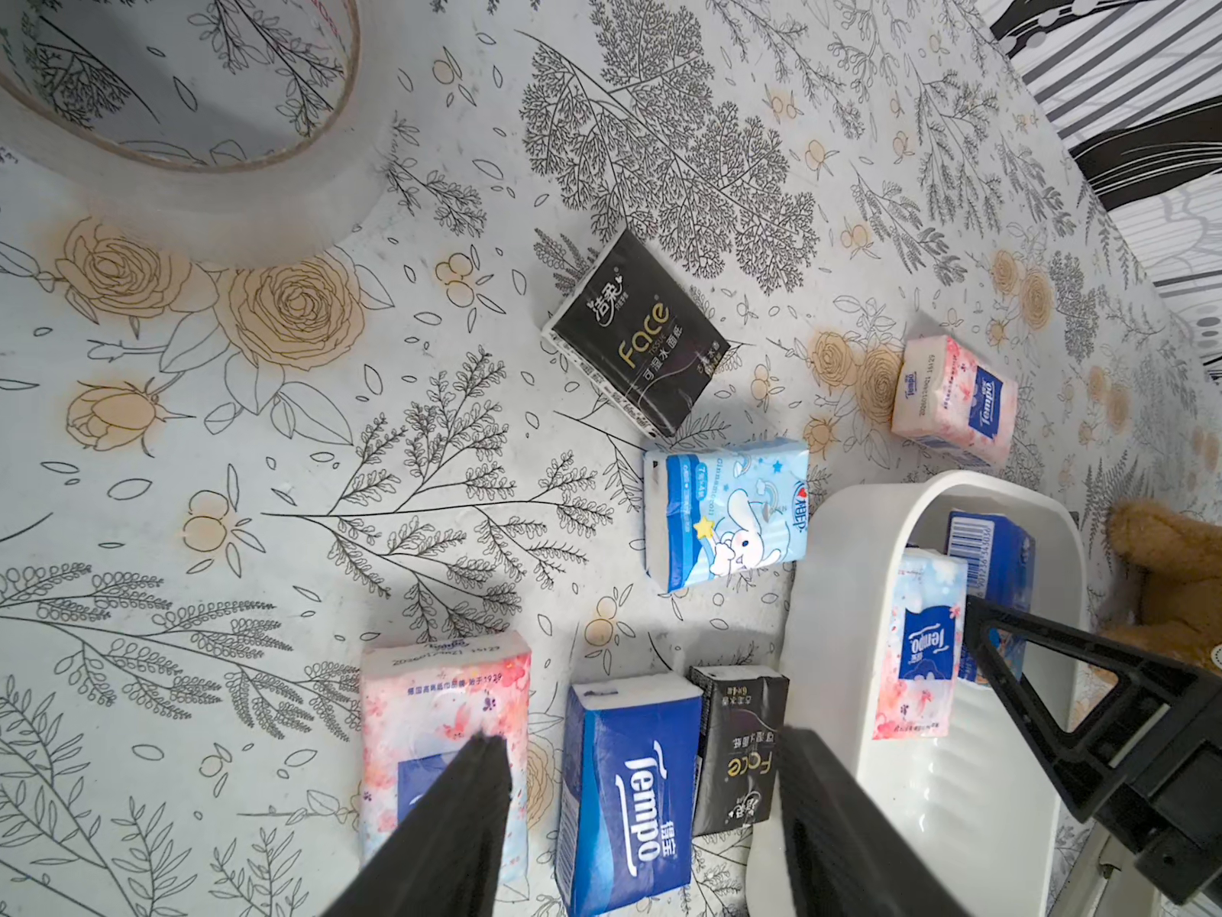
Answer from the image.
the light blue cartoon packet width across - 4.9 cm.
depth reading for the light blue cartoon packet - 21.0 cm.
